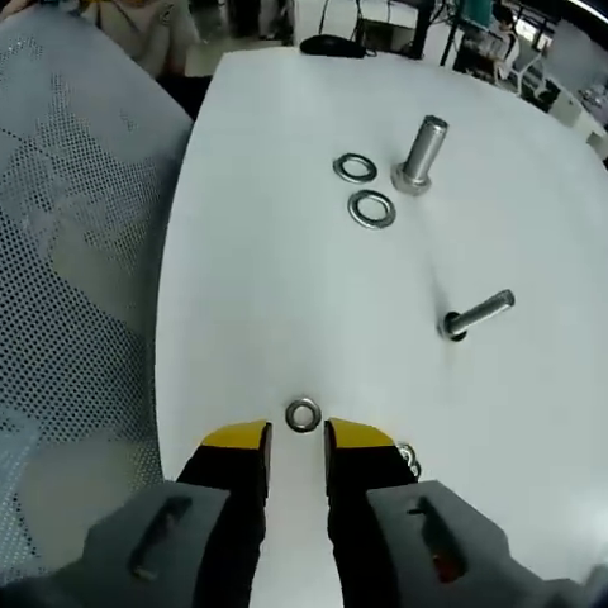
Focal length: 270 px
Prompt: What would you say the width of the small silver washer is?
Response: roughly 0.8 inches

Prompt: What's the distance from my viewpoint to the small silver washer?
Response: roughly 5.6 inches

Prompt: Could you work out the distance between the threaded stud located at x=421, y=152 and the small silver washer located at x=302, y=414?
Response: roughly 7.5 inches

